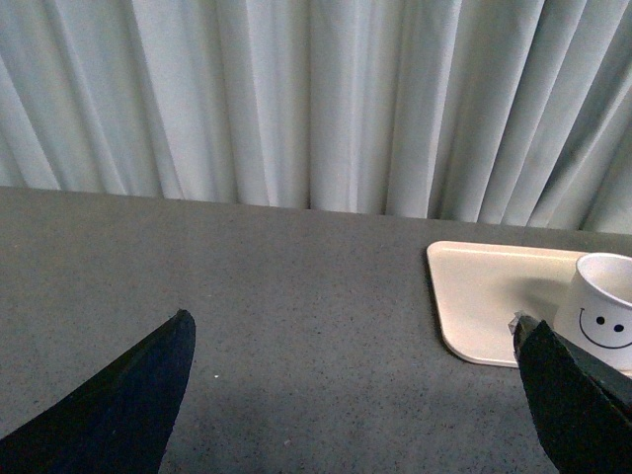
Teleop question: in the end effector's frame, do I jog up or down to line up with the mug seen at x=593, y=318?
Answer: Down.
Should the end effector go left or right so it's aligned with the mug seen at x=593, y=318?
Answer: Right.
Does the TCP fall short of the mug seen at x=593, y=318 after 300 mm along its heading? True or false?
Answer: False.
